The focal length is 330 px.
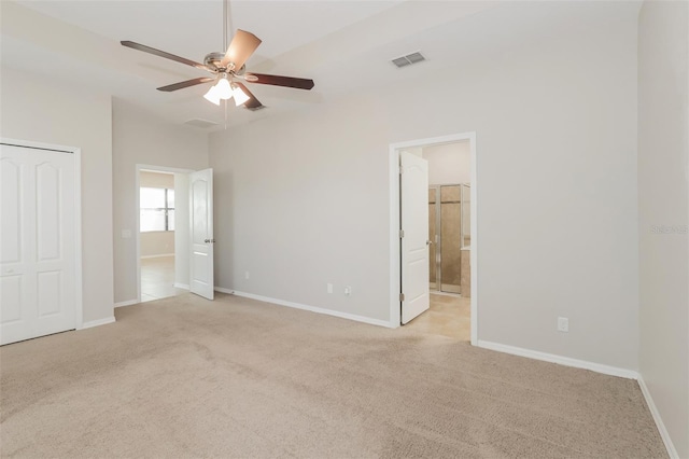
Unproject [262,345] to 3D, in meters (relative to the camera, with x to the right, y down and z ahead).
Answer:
(-0.86, 1.21, 3.45)

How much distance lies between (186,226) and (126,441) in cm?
493

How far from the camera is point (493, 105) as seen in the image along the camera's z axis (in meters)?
3.27

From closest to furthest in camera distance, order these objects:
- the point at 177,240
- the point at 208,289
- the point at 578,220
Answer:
the point at 578,220 → the point at 208,289 → the point at 177,240

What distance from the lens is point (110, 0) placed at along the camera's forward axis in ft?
9.46

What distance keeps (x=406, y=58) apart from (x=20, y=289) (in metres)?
4.74

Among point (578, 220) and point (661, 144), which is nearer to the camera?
point (661, 144)

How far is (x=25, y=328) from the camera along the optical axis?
360 cm

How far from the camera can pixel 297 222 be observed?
4883mm

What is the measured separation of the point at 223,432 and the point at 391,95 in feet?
12.0

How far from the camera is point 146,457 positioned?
1.82 m

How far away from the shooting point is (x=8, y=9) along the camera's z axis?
2.88 metres

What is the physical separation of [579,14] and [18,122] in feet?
17.8

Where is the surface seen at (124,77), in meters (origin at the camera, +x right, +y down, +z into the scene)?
(-2.45, -1.69, 3.68)

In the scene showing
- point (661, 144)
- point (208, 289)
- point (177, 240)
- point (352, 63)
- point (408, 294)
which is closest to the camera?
point (661, 144)

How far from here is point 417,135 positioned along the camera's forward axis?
3.74 meters

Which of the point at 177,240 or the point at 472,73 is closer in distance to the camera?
the point at 472,73

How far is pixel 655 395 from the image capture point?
2.17 m

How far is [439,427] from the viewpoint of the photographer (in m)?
2.08

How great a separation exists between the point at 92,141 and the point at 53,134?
1.22ft

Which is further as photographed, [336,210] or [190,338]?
[336,210]

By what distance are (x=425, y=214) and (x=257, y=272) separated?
283 cm

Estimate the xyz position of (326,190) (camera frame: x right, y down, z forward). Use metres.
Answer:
(-0.24, -0.54, 4.54)
